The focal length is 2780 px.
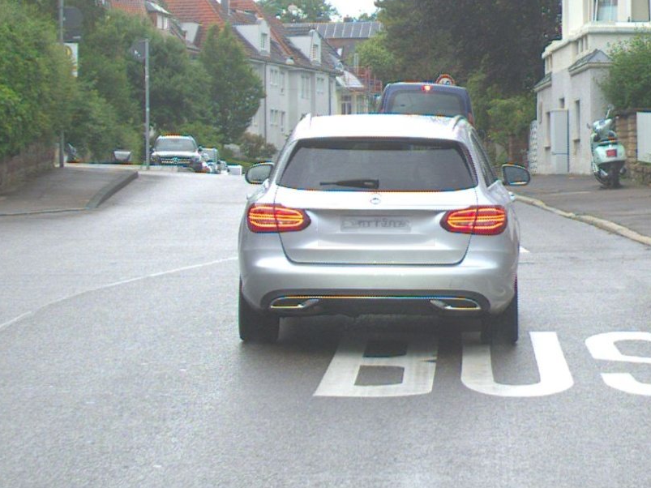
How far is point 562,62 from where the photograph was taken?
6904cm

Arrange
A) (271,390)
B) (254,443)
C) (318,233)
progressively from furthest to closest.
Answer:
(318,233) → (271,390) → (254,443)

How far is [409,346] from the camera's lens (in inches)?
648

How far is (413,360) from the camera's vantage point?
16.7 metres

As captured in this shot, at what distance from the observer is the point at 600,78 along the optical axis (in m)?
59.4

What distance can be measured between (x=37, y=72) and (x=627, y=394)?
26954 millimetres

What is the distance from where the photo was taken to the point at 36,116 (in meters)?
40.0

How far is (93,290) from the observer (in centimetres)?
2196

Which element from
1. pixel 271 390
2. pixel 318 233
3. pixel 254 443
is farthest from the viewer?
pixel 318 233

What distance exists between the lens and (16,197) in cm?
3976

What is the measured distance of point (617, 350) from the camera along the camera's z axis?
679 inches

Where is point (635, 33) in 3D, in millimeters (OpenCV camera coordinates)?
(6421, -4331, 57303)

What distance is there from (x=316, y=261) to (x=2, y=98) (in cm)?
2387

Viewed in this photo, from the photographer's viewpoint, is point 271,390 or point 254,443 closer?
point 254,443

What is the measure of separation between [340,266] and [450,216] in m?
0.71

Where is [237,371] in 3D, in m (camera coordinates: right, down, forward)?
(-0.50, 0.72, 15.79)

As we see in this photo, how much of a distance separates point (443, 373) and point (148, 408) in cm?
235

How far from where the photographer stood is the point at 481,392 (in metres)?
15.8

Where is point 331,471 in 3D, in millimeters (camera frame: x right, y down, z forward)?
(28, 956, 11805)

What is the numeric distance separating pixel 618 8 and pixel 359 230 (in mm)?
45521

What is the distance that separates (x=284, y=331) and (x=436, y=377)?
1.76 m
